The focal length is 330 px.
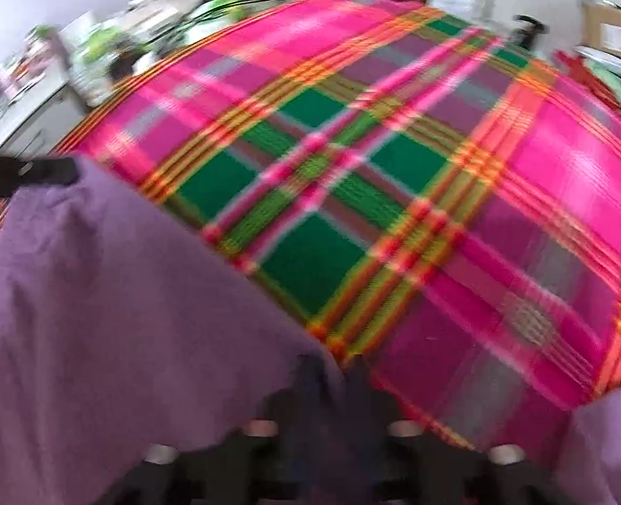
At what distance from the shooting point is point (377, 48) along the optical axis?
237mm

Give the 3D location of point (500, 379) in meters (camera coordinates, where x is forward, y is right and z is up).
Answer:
(0.117, 0.082, -0.054)

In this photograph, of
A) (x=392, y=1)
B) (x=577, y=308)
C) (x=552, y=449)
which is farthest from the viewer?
(x=392, y=1)

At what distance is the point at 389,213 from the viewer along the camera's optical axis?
0.159 metres

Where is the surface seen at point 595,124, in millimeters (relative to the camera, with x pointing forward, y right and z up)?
(189, 244, 120)

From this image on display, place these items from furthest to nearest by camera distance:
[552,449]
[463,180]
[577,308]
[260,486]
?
1. [463,180]
2. [577,308]
3. [552,449]
4. [260,486]

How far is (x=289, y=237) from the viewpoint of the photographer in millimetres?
158

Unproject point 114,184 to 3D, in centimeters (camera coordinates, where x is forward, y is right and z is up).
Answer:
(16.4, -11.4, 4.1)

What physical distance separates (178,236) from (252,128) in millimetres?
93

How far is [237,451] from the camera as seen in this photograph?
6.5 centimetres

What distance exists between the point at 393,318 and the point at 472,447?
0.067m

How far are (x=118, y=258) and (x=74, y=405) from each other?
0.233 ft

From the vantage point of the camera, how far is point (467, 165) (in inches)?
6.70

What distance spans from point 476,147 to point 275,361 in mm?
167

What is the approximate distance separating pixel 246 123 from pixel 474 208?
148 millimetres

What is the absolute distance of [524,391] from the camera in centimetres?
11.3

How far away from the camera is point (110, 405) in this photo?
108 mm

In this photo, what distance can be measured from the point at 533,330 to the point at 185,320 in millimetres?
155

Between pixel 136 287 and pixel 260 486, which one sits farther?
pixel 136 287

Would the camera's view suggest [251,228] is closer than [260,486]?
No

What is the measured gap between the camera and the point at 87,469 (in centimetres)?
9.2

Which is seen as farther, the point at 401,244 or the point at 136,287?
the point at 401,244

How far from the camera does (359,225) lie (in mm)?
157
